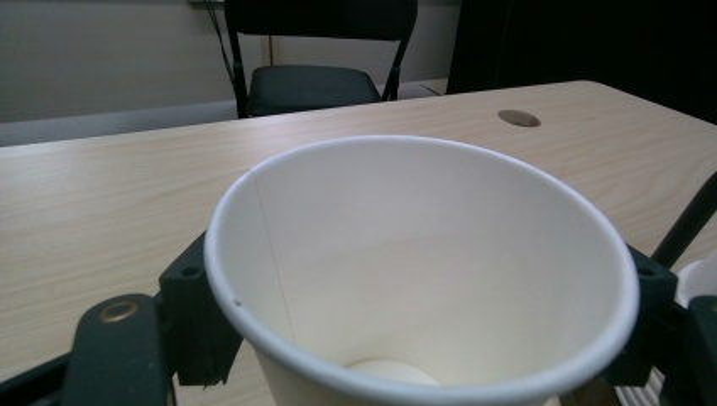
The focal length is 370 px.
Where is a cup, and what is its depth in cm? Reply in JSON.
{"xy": [423, 271], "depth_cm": 10.4}
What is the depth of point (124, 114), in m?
1.249
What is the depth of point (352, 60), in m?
1.540
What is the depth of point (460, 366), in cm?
10.5
